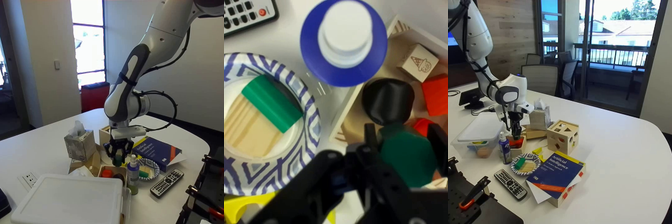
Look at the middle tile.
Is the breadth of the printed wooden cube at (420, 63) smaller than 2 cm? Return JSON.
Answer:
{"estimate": false}
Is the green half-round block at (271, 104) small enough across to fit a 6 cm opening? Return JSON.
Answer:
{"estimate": true}
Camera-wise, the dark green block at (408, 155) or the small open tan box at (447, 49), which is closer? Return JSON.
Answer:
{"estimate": "dark green block"}
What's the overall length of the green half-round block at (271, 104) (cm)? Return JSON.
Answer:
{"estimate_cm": 6.1}
